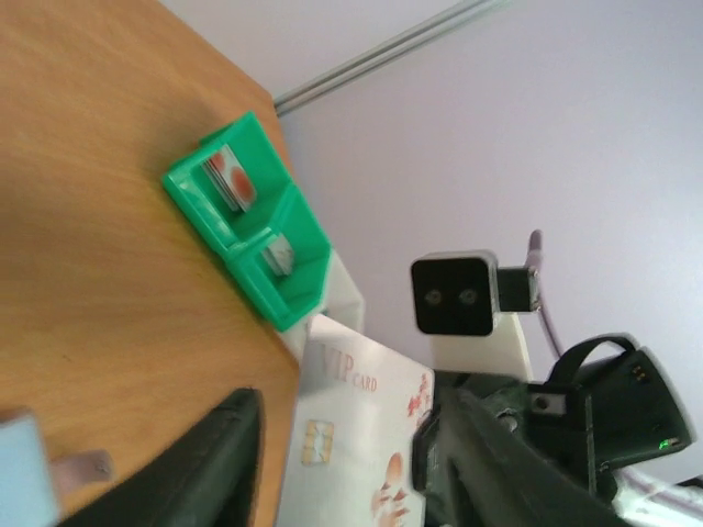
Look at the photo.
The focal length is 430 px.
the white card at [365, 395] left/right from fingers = 0.004 metres to the right
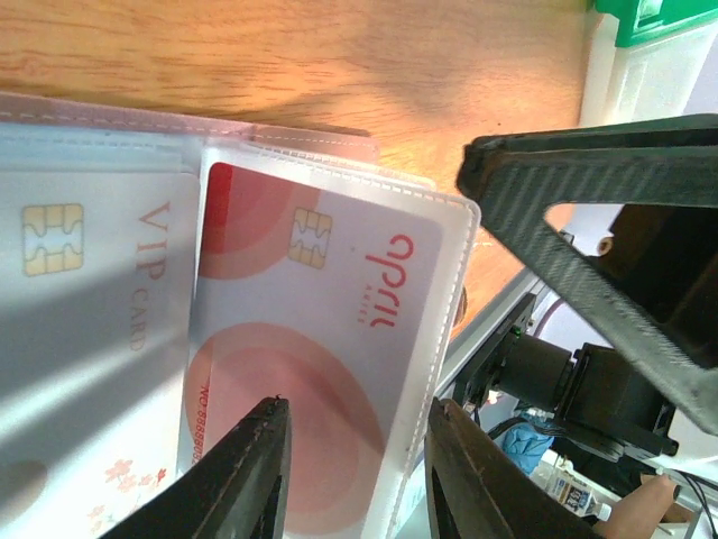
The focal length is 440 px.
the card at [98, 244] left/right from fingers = 0.045 metres to the left
